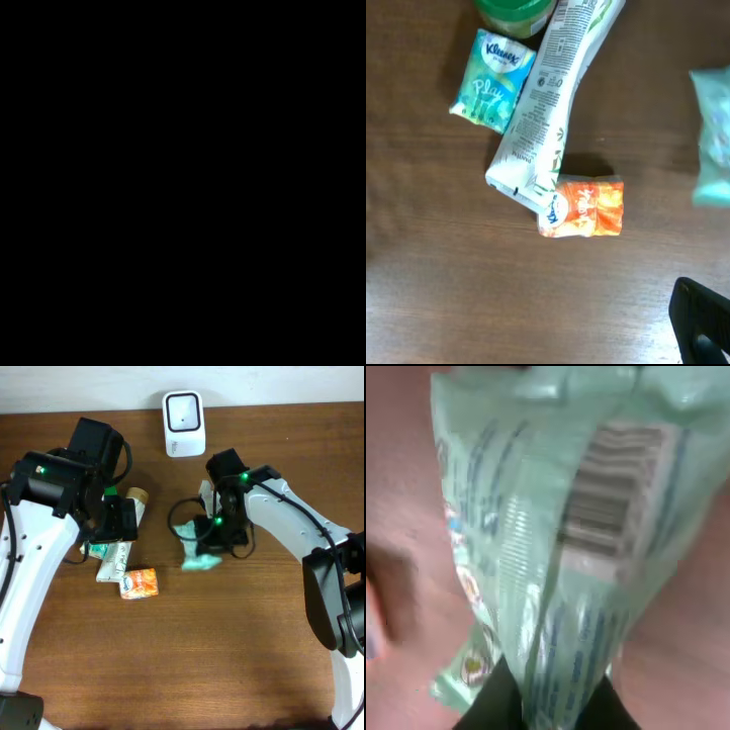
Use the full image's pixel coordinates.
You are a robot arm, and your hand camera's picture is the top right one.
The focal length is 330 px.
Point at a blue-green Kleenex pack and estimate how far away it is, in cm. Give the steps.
Location: (493, 78)
Opposite edges: (474, 123), (508, 38)
Size in the image = sqrt((508 - 474)^2 + (123 - 38)^2) = 92 px
True size: about 7.5 cm
Depth = focal length * true size / size in the image = 330 * 7.5 / 92 = 26.9 cm
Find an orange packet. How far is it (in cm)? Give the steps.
Location: (584, 208)
Opposite edges: (553, 206), (623, 206)
Size in the image = 623 - 553 = 70 px
True size: about 6.1 cm
Depth = focal length * true size / size in the image = 330 * 6.1 / 70 = 28.8 cm
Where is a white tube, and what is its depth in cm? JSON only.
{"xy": [547, 111], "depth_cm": 25.8}
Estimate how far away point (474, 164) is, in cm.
31.7
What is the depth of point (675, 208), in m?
0.31
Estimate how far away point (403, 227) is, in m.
0.33
